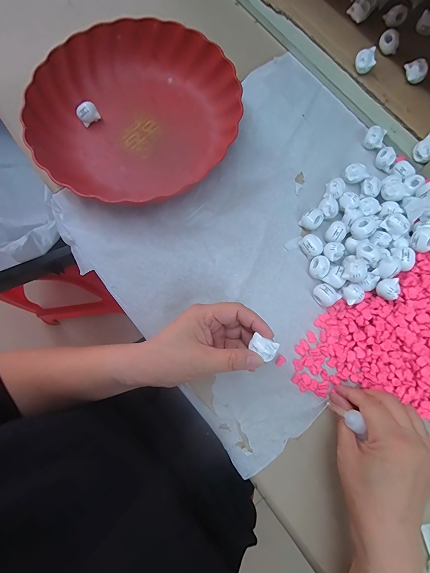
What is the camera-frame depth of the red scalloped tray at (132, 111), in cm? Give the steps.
Opposite edges: (20, 112), (243, 112)
Physical span across the view: about 27.3 cm
Span in the image = 243 - 20 = 223 px
Focal length: about 280 px
Depth = focal length * physical span / span in the image = 280 * 27.3 / 223 = 34.3 cm
